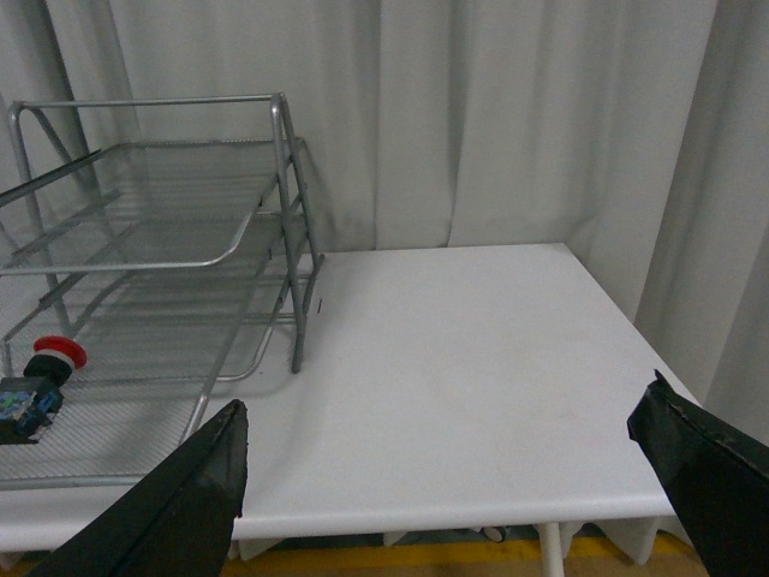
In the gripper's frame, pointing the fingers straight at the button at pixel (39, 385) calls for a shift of 0.296 metres left and 0.192 metres down.
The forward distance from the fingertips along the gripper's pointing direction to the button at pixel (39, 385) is 0.225 metres.
